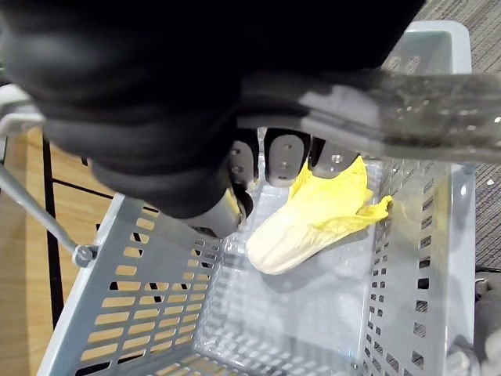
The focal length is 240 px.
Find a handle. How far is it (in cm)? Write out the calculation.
Pixel: (406, 94)
Endpoints: (368, 153), (372, 71)
Size in the image = √((372 - 368)² + (153 - 71)²) = 82 px
True size ≈ 2.0 cm
Depth = focal length · true size / size in the image = 240 · 2.0 / 82 = 5.9 cm
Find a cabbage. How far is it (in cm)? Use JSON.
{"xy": [313, 223], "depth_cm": 27.5}
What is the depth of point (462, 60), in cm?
15.3
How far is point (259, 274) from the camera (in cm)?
33.6
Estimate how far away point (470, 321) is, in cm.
10.9
